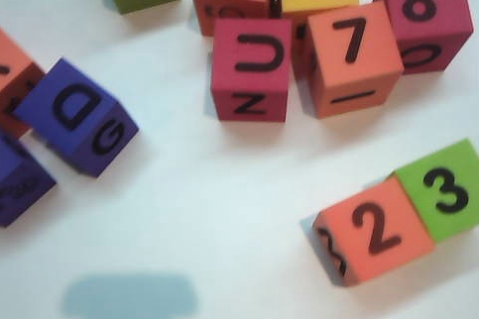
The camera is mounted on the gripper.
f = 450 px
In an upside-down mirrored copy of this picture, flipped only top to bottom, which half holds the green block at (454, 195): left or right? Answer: right
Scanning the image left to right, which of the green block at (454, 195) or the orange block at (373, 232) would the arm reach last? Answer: the green block
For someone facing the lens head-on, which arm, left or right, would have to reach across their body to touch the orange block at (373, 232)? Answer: right
